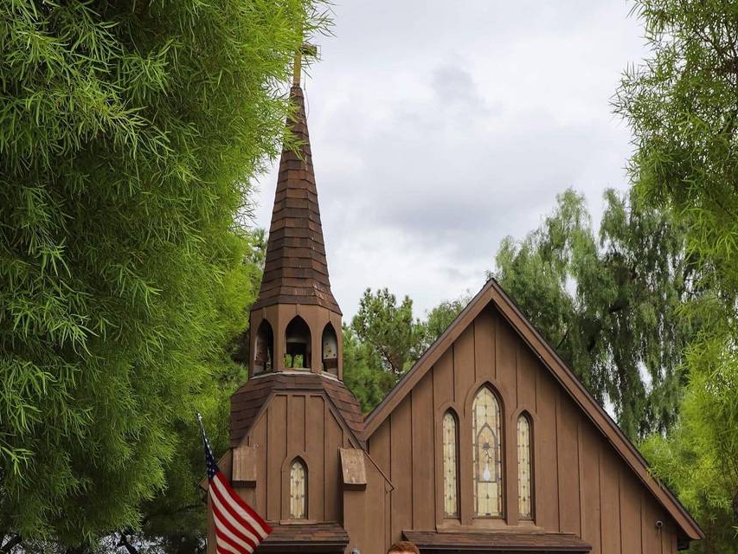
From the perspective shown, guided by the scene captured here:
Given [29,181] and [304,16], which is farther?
[304,16]

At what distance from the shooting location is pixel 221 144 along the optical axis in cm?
1338

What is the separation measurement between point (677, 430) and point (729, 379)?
17638 mm

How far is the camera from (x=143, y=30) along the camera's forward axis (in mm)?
12516

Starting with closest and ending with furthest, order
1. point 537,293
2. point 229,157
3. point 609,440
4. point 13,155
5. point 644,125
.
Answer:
point 13,155 < point 229,157 < point 644,125 < point 609,440 < point 537,293

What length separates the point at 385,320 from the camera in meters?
44.6

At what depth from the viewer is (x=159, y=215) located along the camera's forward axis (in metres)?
12.7

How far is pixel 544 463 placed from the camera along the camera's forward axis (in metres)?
19.7

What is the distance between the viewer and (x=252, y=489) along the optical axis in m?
17.7

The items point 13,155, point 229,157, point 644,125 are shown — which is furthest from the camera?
point 644,125

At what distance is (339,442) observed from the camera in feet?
59.7

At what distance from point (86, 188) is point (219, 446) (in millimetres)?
16939

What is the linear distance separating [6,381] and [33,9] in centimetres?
337

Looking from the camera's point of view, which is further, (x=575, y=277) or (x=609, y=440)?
(x=575, y=277)

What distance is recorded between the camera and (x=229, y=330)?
31072mm

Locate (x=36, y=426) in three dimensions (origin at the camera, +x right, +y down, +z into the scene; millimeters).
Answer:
(-3717, 1670, 14191)

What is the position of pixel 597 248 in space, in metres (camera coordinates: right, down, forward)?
(6.99, -0.86, 38.70)

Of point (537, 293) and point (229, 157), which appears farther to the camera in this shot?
point (537, 293)

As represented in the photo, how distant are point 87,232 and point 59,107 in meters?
1.68

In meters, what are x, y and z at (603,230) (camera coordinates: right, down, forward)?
(7.21, -1.42, 38.86)

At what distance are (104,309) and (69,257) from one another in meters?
0.72

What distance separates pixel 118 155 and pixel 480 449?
9233mm

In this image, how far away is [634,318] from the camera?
3763 cm
